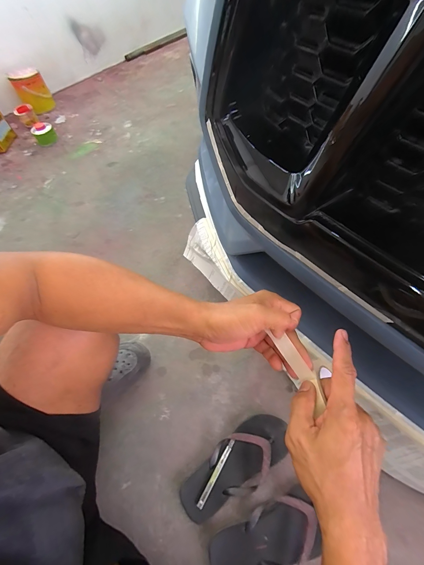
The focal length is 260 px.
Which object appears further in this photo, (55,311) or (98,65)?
(98,65)

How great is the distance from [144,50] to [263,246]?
1.973 metres

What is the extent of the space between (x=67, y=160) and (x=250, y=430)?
1.331 metres

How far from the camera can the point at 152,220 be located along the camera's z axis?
97.3cm

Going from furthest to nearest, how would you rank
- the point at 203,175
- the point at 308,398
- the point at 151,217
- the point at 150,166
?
the point at 150,166, the point at 151,217, the point at 203,175, the point at 308,398

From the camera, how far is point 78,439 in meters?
0.410

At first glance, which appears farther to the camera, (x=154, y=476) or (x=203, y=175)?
(x=203, y=175)

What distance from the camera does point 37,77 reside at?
4.261 ft

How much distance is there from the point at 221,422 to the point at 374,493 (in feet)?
1.420

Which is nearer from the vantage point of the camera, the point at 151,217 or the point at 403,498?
the point at 403,498

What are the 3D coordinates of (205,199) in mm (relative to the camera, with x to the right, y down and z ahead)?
(-19, -232, 735)

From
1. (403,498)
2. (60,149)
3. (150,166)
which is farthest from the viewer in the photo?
(60,149)

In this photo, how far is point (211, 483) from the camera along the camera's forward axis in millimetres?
553

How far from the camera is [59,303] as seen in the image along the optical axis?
28.8 cm

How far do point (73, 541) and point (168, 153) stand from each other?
4.091ft

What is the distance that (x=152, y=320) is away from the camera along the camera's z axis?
30.4cm

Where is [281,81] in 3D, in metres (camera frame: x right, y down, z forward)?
(0.079, -0.229, 0.297)

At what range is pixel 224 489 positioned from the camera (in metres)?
0.552

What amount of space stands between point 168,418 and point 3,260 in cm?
52.2

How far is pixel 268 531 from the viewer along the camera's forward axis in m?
0.512

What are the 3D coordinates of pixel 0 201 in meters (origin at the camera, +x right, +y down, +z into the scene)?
(-0.889, -0.343, 1.102)

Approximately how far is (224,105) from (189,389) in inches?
23.95

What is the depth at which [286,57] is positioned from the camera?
0.889 ft
